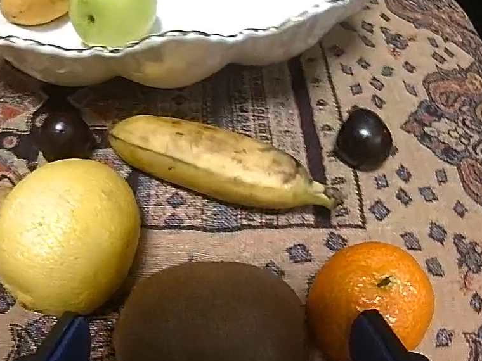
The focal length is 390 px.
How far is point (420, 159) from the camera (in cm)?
18.6
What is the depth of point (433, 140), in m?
0.192
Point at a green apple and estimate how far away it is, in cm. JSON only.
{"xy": [113, 4], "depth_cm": 17.4}
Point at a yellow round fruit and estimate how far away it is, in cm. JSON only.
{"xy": [67, 225], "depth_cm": 11.6}
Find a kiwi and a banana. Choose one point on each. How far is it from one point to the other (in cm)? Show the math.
Kiwi: pixel (208, 336), depth ≈ 10.7 cm
Banana: pixel (222, 164), depth ≈ 15.5 cm
Offset in the image plane ≈ 5.4 cm
Depth offset = 15.5 - 10.7 = 4.8 cm
Total distance = √(offset in the image plane² + depth offset²) = √(5.4² + 4.8²) = 7.2 cm
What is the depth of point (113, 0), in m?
0.173
